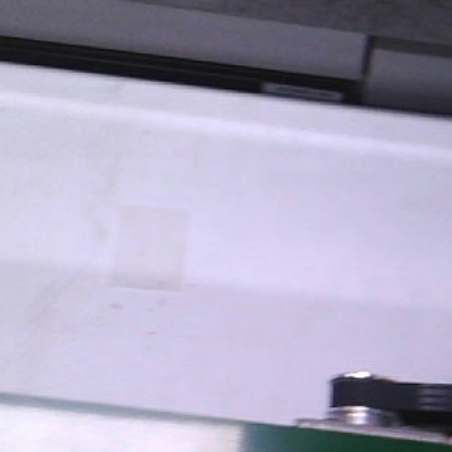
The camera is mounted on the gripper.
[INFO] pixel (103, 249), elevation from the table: 0 centimetres
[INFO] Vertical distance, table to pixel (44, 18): 3 centimetres
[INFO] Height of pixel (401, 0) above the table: 8 centimetres
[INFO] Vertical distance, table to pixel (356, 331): 0 centimetres
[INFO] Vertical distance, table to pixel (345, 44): 4 centimetres
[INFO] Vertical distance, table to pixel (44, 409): 6 centimetres
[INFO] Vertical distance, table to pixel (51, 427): 6 centimetres
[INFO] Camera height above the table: 28 centimetres
